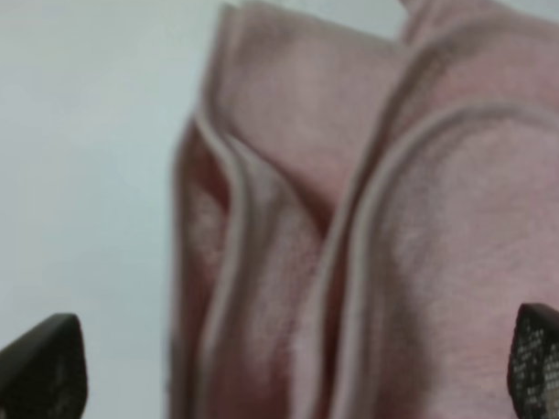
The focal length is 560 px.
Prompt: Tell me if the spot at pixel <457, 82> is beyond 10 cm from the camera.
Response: Yes.

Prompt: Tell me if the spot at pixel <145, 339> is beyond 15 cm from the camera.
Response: Yes.

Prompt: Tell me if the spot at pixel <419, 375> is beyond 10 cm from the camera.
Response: Yes.

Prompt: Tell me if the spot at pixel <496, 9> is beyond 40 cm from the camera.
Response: No.

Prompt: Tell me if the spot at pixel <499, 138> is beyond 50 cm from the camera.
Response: No.

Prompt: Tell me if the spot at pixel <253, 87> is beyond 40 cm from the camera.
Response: No.

